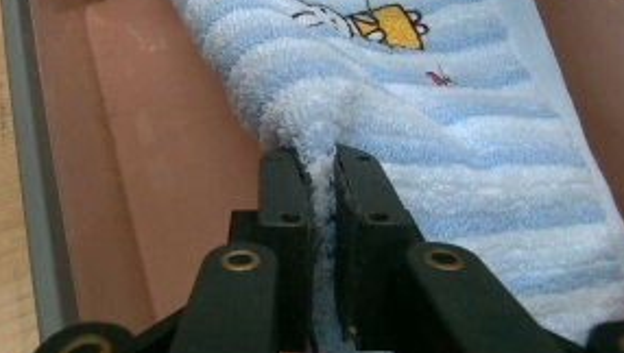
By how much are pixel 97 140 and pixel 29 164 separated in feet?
0.23

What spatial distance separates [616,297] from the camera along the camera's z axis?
0.446 feet

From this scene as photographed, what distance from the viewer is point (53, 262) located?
0.322 ft

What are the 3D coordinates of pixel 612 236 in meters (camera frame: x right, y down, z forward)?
(0.084, 0.017, 0.142)

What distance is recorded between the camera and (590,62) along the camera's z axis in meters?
0.18

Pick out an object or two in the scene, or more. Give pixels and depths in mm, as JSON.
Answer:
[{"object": "towel", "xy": [415, 40], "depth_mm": 179}, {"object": "tub", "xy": [132, 138], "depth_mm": 207}]

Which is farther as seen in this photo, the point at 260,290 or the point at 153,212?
the point at 153,212

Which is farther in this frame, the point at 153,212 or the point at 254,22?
the point at 153,212

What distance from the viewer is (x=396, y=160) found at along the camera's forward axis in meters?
0.13

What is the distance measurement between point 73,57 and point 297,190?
5.34 inches

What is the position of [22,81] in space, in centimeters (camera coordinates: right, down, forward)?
(-7.5, -2.5, 11.5)

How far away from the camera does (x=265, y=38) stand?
13.1 centimetres

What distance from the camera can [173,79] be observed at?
226 millimetres

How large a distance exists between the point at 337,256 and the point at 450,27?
120mm

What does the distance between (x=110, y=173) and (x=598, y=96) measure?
0.612ft

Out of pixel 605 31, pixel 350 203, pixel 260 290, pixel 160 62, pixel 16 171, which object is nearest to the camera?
pixel 260 290

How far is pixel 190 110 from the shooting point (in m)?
0.22

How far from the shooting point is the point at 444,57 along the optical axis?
0.578ft
